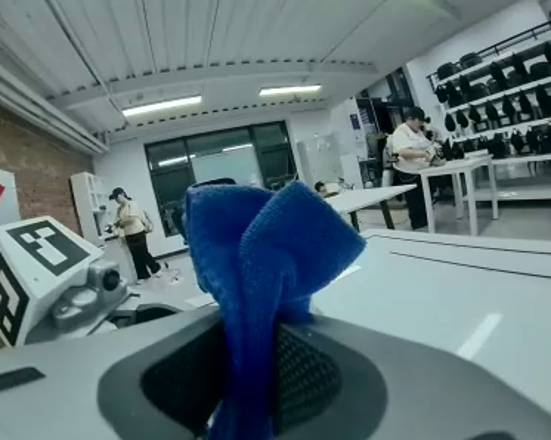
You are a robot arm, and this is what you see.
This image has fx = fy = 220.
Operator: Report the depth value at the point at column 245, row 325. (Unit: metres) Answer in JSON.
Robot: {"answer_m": 0.10}
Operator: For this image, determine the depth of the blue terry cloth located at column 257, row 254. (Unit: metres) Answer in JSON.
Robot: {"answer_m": 0.10}
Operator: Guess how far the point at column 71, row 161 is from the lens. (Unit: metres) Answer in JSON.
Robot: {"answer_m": 2.67}
